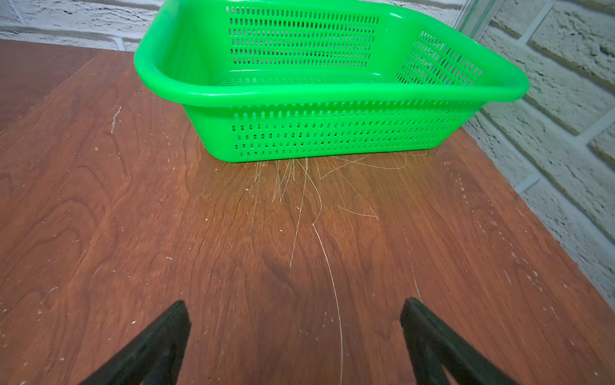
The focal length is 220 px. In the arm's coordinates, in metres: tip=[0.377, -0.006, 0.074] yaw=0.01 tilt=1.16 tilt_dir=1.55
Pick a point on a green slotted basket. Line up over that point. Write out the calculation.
Green slotted basket: pixel (299, 90)
Going straight down, the gripper lands at: (286, 337)
Gap right in the image ≈ 0.002 m
Gap up in the image ≈ 0.130 m
Image right, in the arm's axes = (cos(yaw), sin(yaw)) = (cos(0.01), sin(0.01)) = (1.000, 0.010)
Image up, in the arm's axes = (-sin(yaw), cos(yaw)) = (-0.010, 1.000)
Move = gap right × image right + gap up × image up = 0.002 × (1.000, 0.010) + 0.130 × (-0.010, 1.000) = (0.001, 0.130) m
Goal = tip + move = (0.377, -0.006) + (0.001, 0.130) = (0.378, 0.124) m
Distance to move = √(0.001² + 0.130²) = 0.130 m
Already lined up (within 0.02 m)? 0.130 ≥ 0.02, so no
